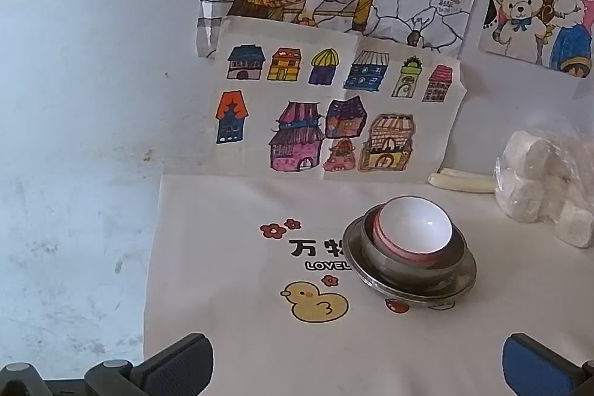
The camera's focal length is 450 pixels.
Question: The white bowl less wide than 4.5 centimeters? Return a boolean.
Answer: False

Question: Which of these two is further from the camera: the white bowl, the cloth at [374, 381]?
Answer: The white bowl

